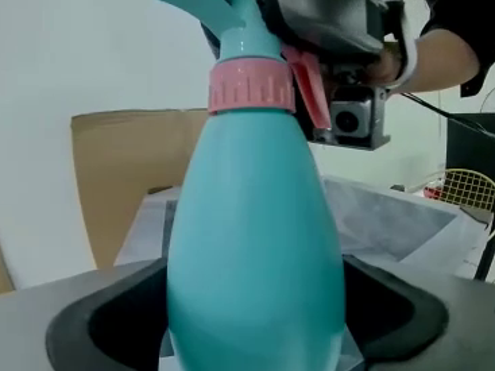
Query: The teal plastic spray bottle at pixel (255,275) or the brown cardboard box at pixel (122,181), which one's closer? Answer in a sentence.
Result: Looking at the brown cardboard box at pixel (122,181) and the teal plastic spray bottle at pixel (255,275), what sits nearer the lens is the teal plastic spray bottle.
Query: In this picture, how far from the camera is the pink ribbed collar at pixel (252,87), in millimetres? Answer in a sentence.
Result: The pink ribbed collar at pixel (252,87) has a depth from the camera of 81mm.
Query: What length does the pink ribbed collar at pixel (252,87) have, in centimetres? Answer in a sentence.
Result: The true length of the pink ribbed collar at pixel (252,87), not its pixel size, is 3.6cm.
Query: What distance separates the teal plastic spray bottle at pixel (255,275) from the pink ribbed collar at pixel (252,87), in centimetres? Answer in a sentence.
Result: As the crow flies, the teal plastic spray bottle at pixel (255,275) to the pink ribbed collar at pixel (252,87) is 7.1cm.
